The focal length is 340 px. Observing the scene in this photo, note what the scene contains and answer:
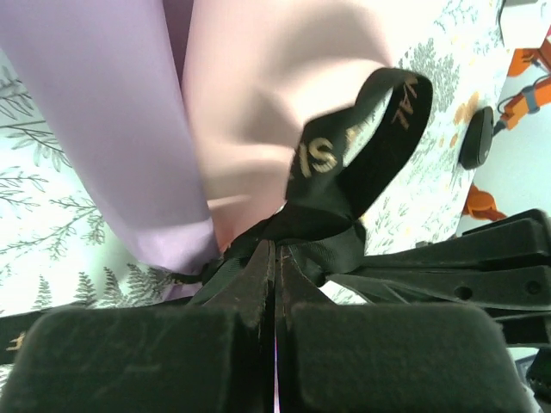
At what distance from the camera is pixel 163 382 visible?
0.029 m

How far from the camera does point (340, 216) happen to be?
0.147m

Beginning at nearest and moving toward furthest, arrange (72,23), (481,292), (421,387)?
1. (421,387)
2. (72,23)
3. (481,292)

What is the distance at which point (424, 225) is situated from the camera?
0.527 m

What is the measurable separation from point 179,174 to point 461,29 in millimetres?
384

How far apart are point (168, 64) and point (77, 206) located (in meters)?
0.083

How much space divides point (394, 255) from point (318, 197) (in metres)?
0.101

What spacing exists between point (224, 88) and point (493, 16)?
0.442 meters

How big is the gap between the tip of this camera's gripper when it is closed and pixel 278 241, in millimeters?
7

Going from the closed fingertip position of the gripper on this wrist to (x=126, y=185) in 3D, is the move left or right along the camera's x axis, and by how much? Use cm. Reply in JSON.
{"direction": "left", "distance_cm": 6.7}

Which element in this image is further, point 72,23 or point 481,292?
point 481,292

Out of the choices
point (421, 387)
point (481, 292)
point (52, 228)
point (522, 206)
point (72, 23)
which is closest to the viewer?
point (421, 387)

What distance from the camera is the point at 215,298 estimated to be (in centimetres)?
8.6

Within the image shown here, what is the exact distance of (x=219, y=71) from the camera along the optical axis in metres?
0.157

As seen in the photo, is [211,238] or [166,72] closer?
[166,72]

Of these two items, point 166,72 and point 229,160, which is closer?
point 166,72

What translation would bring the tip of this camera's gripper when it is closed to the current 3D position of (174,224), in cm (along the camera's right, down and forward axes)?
(-5.2, -1.0, 2.4)

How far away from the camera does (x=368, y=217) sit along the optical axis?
0.385 m

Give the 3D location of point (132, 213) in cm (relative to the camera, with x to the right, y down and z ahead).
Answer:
(-6.7, 0.3, 16.0)

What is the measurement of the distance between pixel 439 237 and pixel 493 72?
0.918ft

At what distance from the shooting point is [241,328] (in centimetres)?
4.0

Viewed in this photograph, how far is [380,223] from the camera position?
411 mm

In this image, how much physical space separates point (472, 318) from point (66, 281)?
0.629ft

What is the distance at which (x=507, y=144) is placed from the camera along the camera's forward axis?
0.624m

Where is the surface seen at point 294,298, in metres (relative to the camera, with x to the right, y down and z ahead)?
(0.005, 0.023, 0.085)

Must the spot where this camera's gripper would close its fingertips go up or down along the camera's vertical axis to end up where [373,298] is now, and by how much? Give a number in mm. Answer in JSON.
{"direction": "down", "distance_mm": 45}

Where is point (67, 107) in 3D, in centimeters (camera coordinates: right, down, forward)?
(-7.8, -3.8, 12.7)
